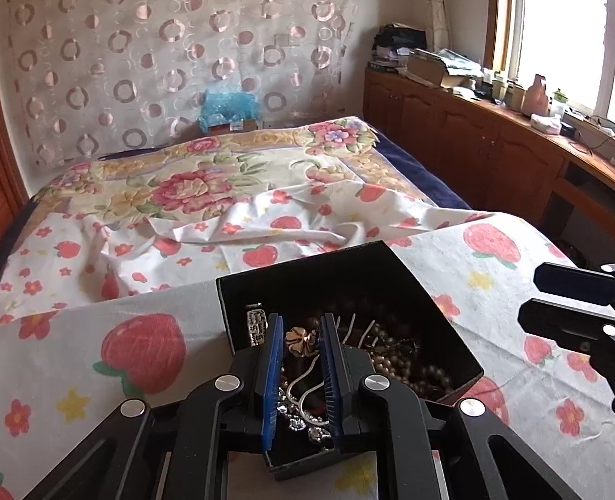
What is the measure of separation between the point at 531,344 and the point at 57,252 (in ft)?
3.132

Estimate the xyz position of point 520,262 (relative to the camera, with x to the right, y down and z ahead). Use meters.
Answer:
(0.249, 0.015, 0.302)

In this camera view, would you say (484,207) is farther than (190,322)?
Yes

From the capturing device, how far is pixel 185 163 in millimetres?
1084

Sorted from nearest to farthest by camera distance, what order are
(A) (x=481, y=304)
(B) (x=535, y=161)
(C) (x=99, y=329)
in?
(C) (x=99, y=329) → (A) (x=481, y=304) → (B) (x=535, y=161)

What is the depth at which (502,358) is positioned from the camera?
212mm

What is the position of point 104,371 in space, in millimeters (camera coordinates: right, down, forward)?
(-158, 96, 192)

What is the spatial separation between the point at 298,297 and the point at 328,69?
2.027 metres

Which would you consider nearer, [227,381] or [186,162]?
[227,381]

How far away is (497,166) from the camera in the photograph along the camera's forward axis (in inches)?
47.75

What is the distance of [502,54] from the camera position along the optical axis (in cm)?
134.5

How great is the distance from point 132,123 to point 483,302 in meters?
1.999

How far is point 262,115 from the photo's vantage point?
188.6 centimetres

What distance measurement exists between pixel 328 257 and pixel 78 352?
226 mm

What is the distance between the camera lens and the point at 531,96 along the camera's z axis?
43.23 inches

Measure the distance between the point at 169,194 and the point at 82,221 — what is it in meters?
0.305

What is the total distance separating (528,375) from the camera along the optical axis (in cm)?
19.6

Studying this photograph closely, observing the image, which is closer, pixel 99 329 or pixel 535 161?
pixel 99 329

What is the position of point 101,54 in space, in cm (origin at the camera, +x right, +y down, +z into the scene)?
(-119.0, -112.9, 123.2)

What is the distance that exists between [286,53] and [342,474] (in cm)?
206.1

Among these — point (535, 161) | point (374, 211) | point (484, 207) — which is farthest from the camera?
point (484, 207)

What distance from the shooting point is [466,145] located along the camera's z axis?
4.449ft

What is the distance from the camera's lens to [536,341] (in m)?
0.221
